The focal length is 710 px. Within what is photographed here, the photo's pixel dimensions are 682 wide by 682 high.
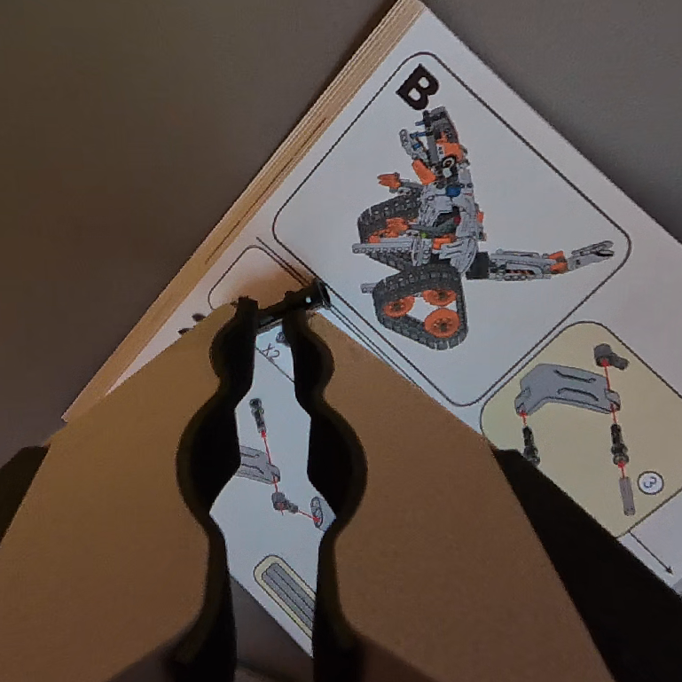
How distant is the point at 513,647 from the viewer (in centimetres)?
7.0

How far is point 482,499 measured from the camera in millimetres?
88

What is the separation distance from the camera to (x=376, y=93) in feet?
0.49

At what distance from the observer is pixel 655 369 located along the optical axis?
0.15 meters

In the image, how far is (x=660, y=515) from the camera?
152 mm

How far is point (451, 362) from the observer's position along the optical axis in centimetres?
15.9

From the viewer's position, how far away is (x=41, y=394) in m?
0.17

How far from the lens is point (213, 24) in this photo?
152mm

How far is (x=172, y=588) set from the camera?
0.241 feet

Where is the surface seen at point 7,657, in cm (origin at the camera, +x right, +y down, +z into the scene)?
(-3.2, 3.1, 6.5)
